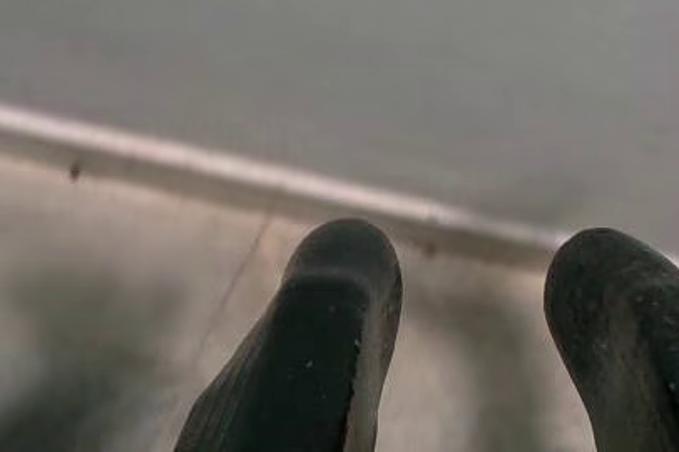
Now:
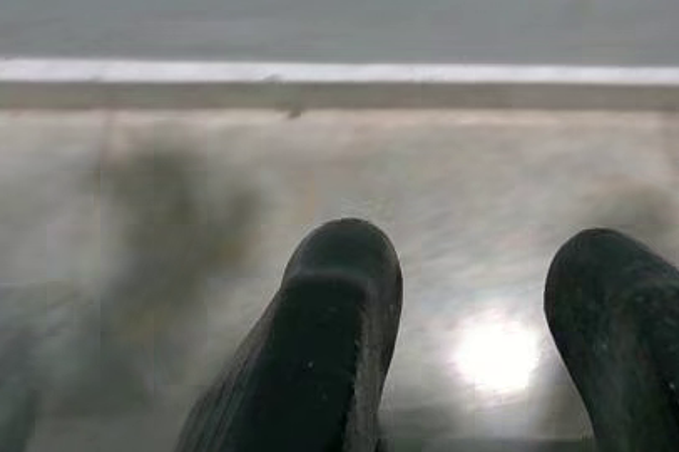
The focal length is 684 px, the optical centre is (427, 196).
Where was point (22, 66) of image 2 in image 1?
[222, 161]
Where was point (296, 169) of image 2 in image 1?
[421, 303]
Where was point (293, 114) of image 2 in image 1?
[429, 253]
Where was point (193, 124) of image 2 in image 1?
hidden
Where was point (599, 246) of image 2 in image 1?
on the gripper
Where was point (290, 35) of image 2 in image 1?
[471, 185]
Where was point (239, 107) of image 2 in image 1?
hidden
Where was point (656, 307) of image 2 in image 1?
on the gripper
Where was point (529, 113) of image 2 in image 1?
hidden
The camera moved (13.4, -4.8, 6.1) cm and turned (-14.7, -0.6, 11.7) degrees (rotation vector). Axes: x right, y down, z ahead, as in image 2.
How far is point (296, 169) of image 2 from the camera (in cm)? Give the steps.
Match in image 1: (421, 303)
Lens distortion: small
Corrected for the turn = (421, 303) rotated by (14.7, 0.6, -11.7) degrees = (432, 126)
Parallax in x = 432 - 296 = 136 px
Pixels from centre = 432 - 427 = 5 px
Depth = (focal length * move right - pixels from centre * move ahead) / parallax = (684 * 13.4 - 5 * 6.1) / 136 = (9165.6 - 30.5) / 136 = 9135.1 / 136 = 67.2 cm
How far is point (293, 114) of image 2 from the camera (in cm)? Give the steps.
Match in image 1: (429, 253)
Lens distortion: small
Corrected for the turn = (429, 253) rotated by (14.7, 0.6, -11.7) degrees = (430, 75)
Parallax in x = 430 - 293 = 137 px
Pixels from centre = 430 - 427 = 3 px
Depth = (focal length * move right - pixels from centre * move ahead) / parallax = (684 * 13.4 - 3 * 6.1) / 137 = (9165.6 - 18.3) / 137 = 9147.3 / 137 = 66.8 cm
